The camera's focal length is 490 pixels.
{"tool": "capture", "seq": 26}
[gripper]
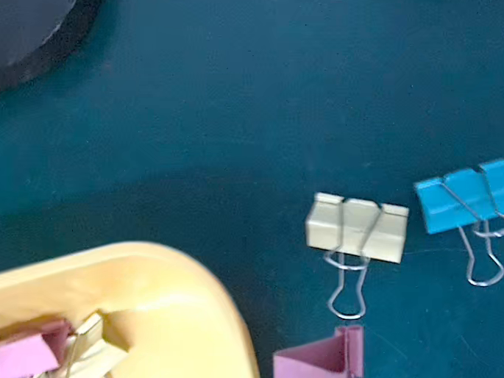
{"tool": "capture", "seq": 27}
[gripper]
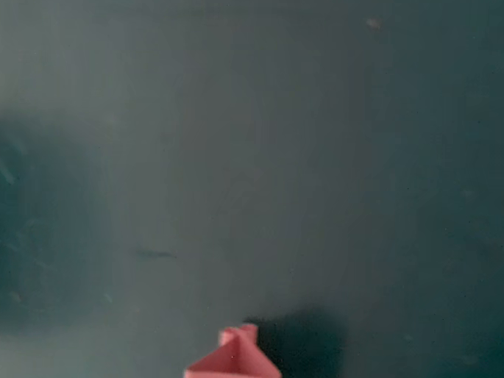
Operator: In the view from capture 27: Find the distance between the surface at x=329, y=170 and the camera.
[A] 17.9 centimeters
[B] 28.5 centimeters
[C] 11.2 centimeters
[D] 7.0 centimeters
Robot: C
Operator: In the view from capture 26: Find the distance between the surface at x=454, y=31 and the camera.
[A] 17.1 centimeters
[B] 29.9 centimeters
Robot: B
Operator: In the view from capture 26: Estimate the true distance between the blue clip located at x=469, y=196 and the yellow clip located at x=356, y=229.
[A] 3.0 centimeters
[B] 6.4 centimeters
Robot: B
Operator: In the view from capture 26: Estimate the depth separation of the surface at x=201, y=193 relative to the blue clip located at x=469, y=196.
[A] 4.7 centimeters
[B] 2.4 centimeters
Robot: A
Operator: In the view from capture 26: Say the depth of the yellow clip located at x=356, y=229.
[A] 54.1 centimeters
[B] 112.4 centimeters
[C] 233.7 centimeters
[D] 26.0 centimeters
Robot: D
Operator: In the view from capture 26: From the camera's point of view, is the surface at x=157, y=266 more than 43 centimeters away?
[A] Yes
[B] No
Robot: B
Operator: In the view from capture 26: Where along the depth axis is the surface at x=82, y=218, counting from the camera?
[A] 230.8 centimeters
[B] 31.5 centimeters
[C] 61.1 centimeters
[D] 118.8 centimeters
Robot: B
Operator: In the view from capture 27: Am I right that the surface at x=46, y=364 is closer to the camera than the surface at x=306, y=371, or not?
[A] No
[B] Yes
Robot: A
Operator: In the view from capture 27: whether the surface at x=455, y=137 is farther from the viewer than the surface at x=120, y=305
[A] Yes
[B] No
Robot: B
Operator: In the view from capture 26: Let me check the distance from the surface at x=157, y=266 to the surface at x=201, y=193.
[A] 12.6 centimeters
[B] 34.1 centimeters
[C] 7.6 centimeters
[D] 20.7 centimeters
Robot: C
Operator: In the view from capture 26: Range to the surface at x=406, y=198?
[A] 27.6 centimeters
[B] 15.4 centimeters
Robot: A
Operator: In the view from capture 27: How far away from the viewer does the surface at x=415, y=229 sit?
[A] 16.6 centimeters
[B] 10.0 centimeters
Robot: B
